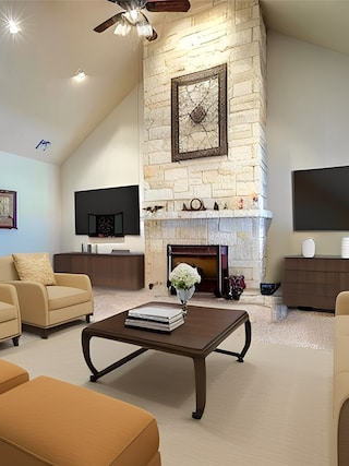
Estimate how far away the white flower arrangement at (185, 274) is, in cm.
256.6
